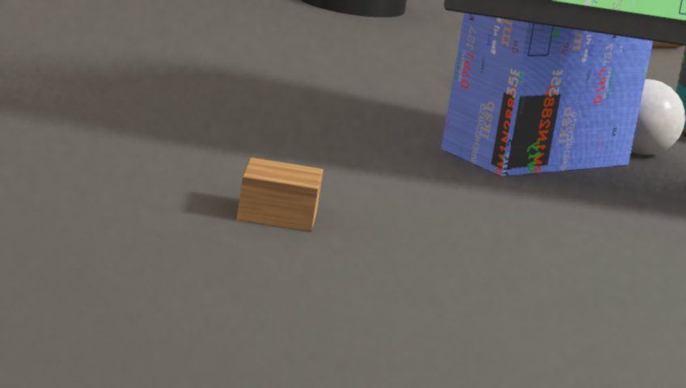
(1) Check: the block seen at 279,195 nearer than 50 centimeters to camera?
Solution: No.
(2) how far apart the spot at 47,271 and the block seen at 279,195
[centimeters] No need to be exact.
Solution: 12 centimeters.
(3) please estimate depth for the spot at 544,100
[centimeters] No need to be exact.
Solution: 93 centimeters.
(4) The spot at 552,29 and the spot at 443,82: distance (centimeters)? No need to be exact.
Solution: 19 centimeters.
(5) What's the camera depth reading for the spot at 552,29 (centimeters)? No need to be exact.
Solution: 92 centimeters.
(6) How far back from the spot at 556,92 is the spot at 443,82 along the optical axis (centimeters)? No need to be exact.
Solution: 17 centimeters.
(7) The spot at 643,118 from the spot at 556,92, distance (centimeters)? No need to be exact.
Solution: 8 centimeters.
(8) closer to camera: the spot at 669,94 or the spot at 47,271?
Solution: The spot at 47,271.
